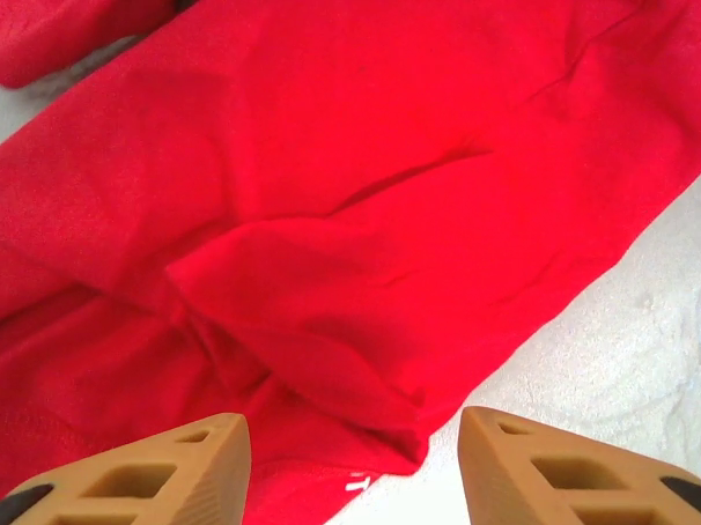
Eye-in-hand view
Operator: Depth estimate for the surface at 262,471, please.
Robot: 0.143 m.
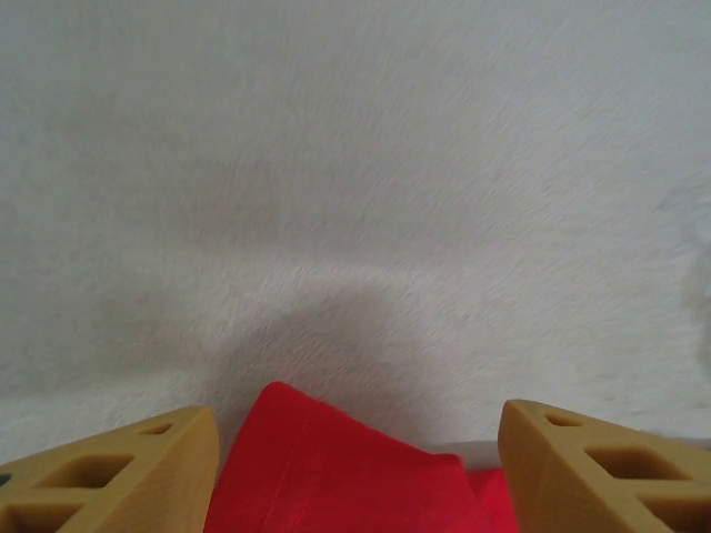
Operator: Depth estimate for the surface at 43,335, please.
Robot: 0.099 m.
